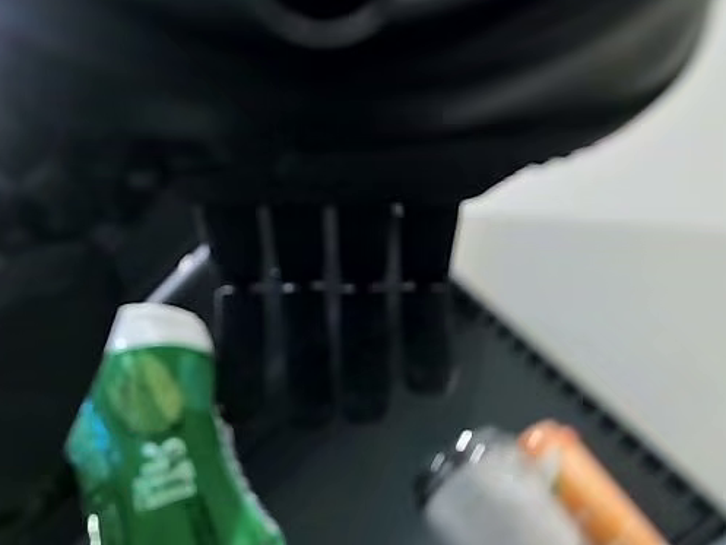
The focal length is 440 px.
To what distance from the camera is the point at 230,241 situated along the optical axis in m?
0.111

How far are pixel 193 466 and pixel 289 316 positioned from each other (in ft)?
0.148

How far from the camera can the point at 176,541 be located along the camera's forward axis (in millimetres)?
84

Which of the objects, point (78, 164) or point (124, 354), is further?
point (124, 354)

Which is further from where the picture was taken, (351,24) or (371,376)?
(371,376)

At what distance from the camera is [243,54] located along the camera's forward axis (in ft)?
0.165

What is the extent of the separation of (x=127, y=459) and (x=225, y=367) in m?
0.031

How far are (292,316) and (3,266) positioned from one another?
0.073m

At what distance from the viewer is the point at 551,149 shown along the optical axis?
6.7 centimetres

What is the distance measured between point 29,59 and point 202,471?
80mm

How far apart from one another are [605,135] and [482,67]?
2.5 cm

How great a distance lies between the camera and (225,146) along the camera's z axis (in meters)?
0.059

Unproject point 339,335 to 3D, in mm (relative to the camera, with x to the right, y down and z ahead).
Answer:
(-7, 18, 121)

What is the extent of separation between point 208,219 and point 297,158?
0.174 feet

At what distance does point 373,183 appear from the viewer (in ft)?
0.224

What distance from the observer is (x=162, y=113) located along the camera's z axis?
0.054 meters

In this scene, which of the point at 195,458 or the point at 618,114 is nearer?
the point at 618,114

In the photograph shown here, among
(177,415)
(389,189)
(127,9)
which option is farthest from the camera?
(177,415)

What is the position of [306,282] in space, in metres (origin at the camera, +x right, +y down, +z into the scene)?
(-0.016, 0.003, 0.121)

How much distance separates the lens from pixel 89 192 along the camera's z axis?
5.8 centimetres

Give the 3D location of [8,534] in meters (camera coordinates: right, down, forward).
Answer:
(-0.057, 0.042, 0.066)

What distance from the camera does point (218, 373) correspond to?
11.2 centimetres

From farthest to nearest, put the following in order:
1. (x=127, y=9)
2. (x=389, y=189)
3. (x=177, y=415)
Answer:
1. (x=177, y=415)
2. (x=389, y=189)
3. (x=127, y=9)
